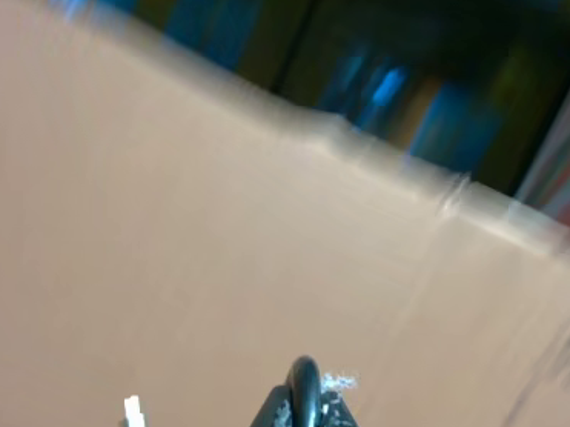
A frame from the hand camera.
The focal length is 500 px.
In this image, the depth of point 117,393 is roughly 58.0 centimetres.
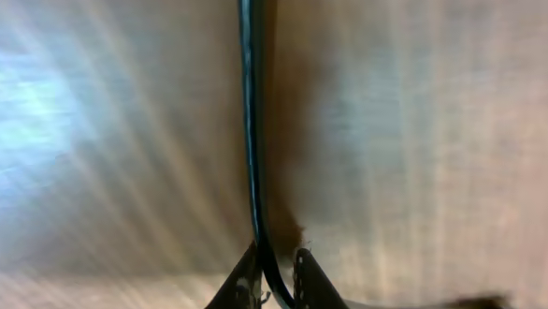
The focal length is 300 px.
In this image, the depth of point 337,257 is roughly 10.1 centimetres.
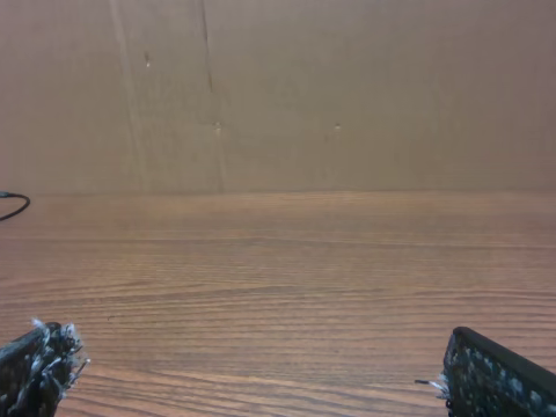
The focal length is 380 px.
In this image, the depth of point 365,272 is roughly 42.9 centimetres.
